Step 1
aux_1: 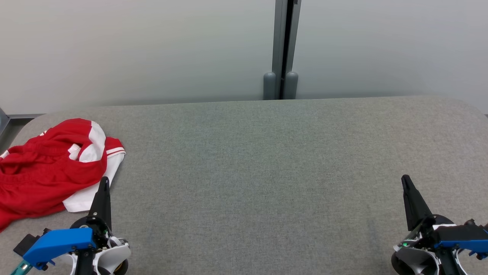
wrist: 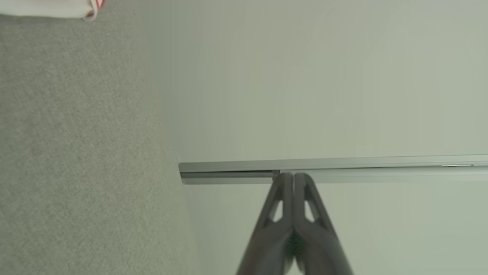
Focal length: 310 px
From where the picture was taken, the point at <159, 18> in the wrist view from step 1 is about 0.667 metres away.
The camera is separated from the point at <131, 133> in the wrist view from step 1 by 0.320 metres.
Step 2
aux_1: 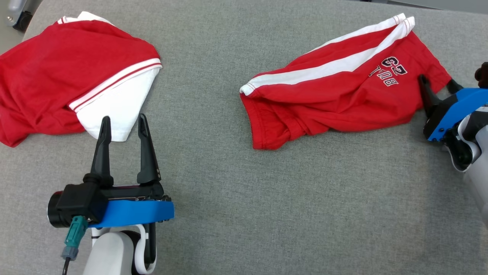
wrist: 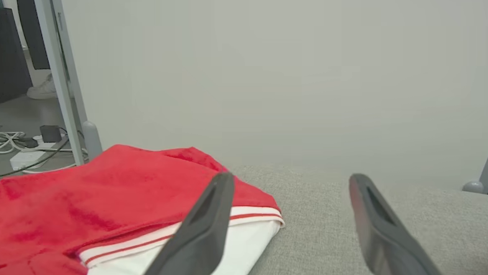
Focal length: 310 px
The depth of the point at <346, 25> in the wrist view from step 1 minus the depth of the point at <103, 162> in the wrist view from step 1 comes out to 0.336 metres.
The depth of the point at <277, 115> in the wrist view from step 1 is 0.701 metres.
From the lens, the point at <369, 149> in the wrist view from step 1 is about 0.691 metres away.
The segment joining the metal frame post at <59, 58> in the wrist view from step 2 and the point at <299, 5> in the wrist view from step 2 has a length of 0.684 metres.
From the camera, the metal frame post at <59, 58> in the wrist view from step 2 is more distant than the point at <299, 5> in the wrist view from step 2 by 0.335 metres.
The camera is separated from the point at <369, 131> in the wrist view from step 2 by 0.624 metres.
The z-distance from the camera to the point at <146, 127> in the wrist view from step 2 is 0.845 metres.
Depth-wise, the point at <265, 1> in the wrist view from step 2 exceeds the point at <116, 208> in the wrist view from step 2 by 0.350 metres.
